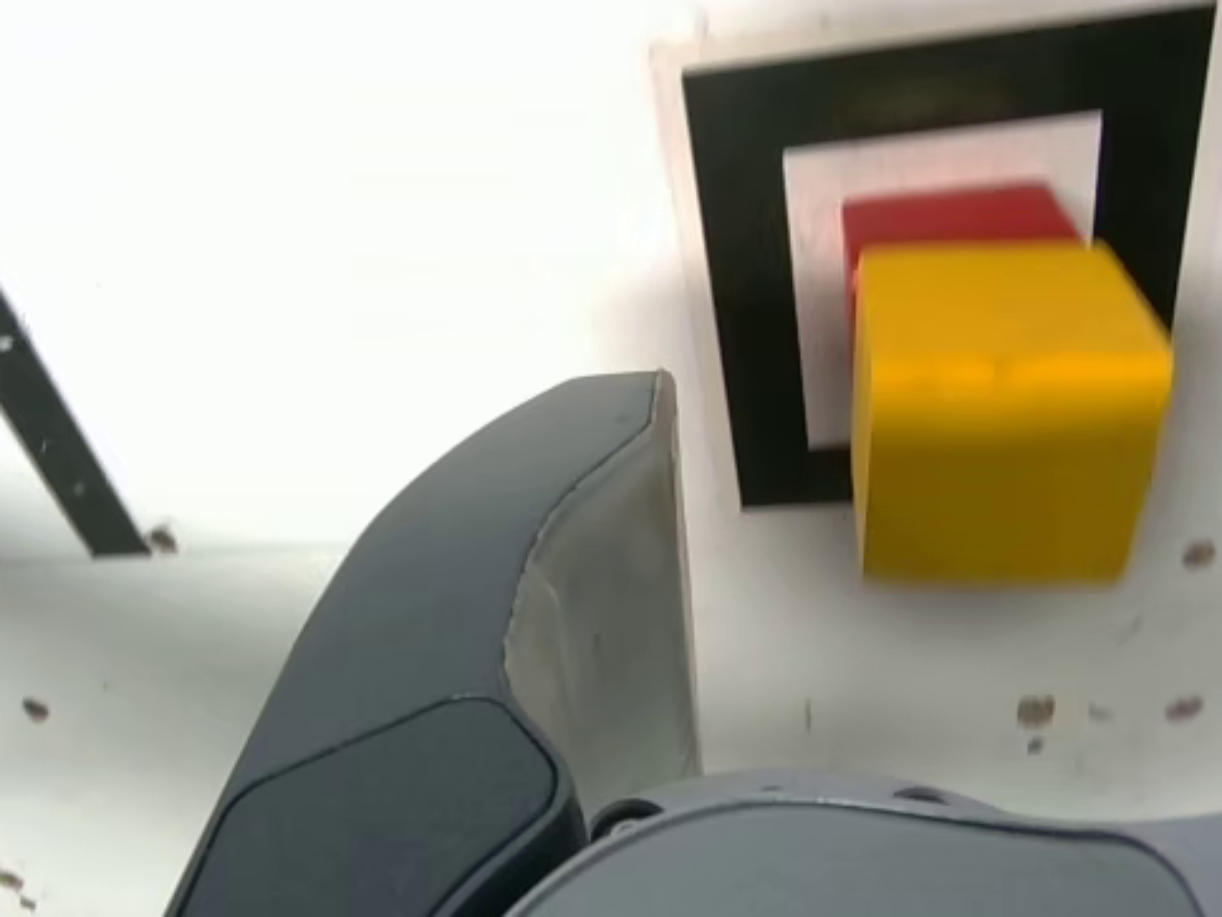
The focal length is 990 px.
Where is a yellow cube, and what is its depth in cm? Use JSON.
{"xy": [1006, 405], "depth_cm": 13.4}
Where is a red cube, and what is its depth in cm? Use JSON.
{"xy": [945, 218], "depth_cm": 19.0}
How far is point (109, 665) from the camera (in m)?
0.31
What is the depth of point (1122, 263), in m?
0.20
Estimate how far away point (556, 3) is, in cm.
18.6
